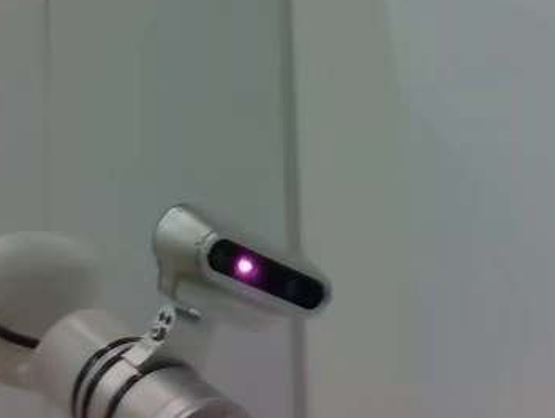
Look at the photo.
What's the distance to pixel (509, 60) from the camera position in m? 0.89 meters
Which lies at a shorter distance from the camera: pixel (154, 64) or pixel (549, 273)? Pixel (549, 273)
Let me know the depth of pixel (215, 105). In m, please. 1.51 meters
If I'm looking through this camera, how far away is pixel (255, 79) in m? 1.52 meters
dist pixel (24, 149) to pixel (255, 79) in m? 0.37 meters
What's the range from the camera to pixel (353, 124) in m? 1.26 meters
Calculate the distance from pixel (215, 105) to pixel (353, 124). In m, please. 0.32 meters
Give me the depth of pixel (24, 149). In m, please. 1.45 meters
